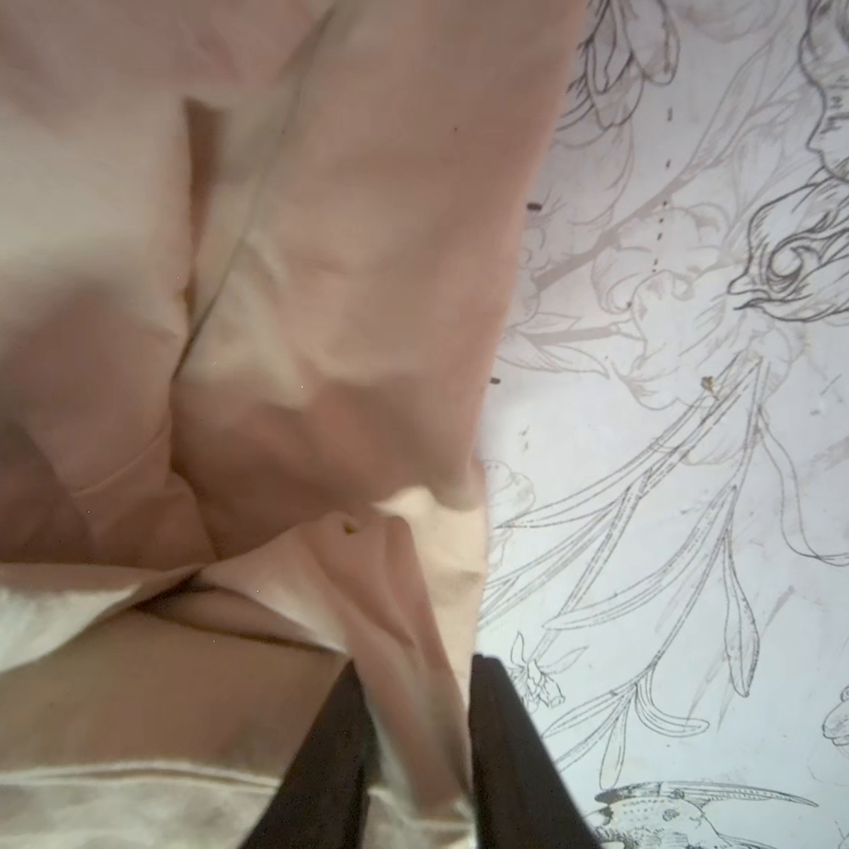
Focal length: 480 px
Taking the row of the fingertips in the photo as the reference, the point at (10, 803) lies below it.
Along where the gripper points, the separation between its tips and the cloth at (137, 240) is 3.9 cm.
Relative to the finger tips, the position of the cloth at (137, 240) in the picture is higher.
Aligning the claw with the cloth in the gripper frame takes 6.0 cm to the left and 7.4 cm up.
